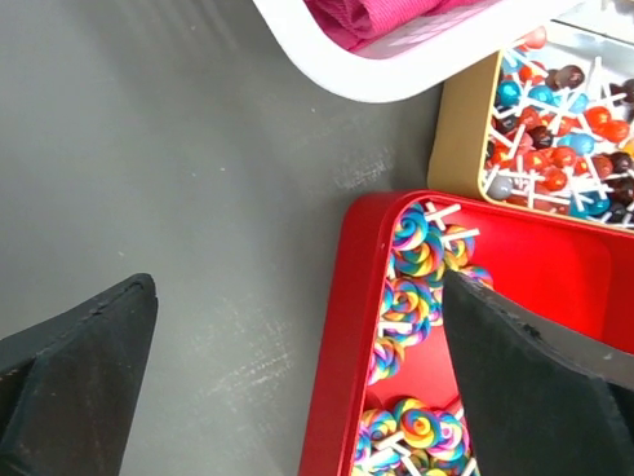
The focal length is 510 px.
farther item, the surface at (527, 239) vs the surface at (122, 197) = the surface at (527, 239)
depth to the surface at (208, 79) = 249 mm
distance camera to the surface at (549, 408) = 87 mm
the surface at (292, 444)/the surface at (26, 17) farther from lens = the surface at (292, 444)
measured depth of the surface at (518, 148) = 284 mm
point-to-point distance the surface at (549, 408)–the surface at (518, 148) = 224 mm
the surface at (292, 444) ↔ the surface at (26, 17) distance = 251 mm
